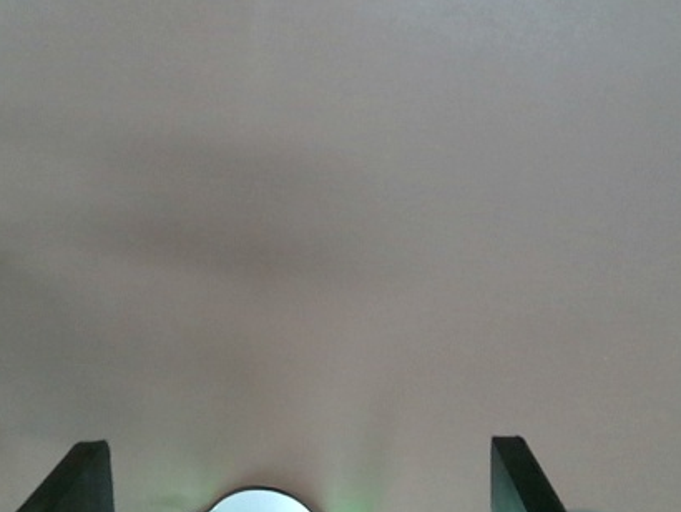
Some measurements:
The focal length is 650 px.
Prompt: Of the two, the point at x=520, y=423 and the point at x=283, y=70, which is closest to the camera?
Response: the point at x=283, y=70

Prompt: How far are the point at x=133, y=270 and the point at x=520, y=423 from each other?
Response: 18.2 inches

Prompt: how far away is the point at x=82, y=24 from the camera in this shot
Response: 24.5 inches

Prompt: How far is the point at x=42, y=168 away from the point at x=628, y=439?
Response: 28.0 inches

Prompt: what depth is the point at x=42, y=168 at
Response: 26.4 inches

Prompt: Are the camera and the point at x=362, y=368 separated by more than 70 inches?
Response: no

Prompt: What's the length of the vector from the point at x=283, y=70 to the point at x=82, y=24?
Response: 8.1 inches

